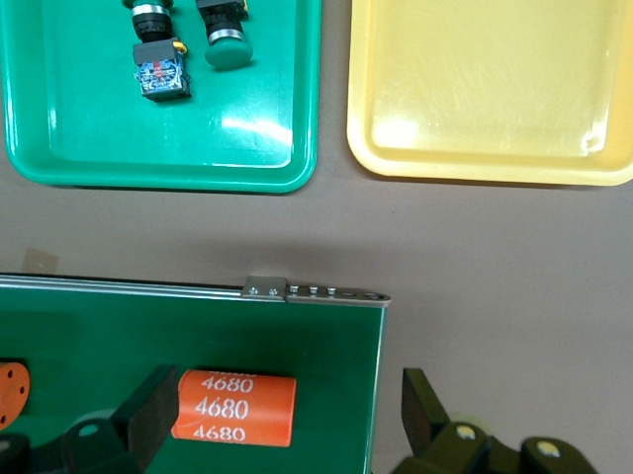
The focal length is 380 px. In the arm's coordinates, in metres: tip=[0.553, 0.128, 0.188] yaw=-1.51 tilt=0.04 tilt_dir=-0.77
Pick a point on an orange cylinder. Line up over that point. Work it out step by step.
Orange cylinder: pixel (234, 407)
Spot straight below the gripper: (298, 303)
Gap right in the picture ≈ -0.045 m
Gap up in the picture ≈ -0.066 m
Picture right, in the arm's axes = (cos(yaw), sin(yaw)) = (cos(-1.51), sin(-1.51)) = (0.061, -0.998)
Picture up, in the arm's axes = (-sin(yaw), cos(yaw)) = (0.998, 0.061)
Move = gap right × picture right + gap up × picture up = -0.045 × (0.061, -0.998) + (-0.066) × (0.998, 0.061) = (-0.069, 0.041) m
Goal = tip + move = (0.553, 0.128) + (-0.069, 0.041) = (0.484, 0.169) m
Length of the move = √((-0.069)² + 0.041²) = 0.080 m
Lined up before the move (within 0.02 m)? 0.080 ≥ 0.02, so no
